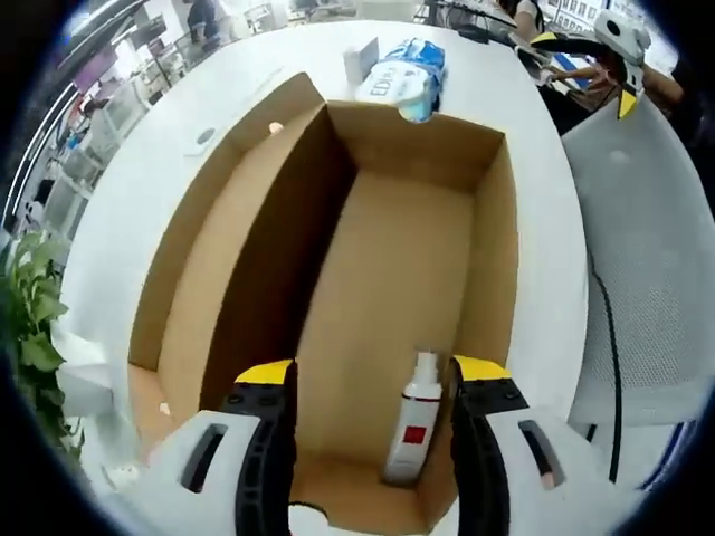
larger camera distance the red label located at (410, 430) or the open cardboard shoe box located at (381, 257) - the open cardboard shoe box
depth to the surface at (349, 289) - 20 centimeters
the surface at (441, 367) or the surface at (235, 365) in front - the surface at (235, 365)
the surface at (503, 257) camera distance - 13 centimeters
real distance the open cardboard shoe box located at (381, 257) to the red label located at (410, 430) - 15 centimeters
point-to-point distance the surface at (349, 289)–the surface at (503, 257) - 13 centimeters
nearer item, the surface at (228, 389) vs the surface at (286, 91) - the surface at (228, 389)
